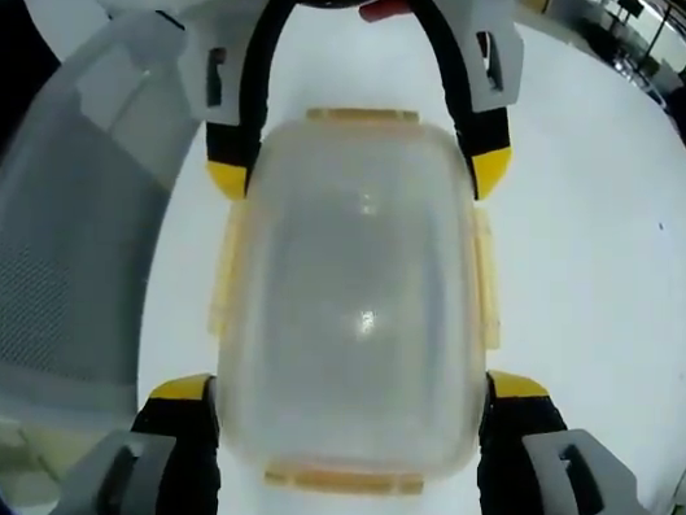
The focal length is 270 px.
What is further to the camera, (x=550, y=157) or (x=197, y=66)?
(x=550, y=157)

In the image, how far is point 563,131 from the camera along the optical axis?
22.3 centimetres

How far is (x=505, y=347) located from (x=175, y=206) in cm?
28.7

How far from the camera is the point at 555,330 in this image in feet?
0.518

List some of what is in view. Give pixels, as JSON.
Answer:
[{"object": "container", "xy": [354, 291]}]

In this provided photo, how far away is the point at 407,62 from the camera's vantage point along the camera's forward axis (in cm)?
26.1

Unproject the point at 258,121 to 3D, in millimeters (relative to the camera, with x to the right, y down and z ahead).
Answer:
(-42, -67, 119)

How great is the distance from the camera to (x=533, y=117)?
0.229 meters

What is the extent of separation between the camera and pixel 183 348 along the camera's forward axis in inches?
6.74

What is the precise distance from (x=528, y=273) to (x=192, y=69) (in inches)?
9.49

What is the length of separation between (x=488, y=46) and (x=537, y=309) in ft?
0.582

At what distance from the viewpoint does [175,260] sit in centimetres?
19.4

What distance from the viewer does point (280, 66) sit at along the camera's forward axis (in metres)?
0.270

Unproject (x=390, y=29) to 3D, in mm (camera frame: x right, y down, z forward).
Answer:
(70, -337, 298)

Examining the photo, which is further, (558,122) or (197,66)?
(558,122)

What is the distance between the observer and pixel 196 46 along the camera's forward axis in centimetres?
7.1

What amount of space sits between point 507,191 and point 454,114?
0.435 feet

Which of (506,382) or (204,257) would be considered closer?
(506,382)
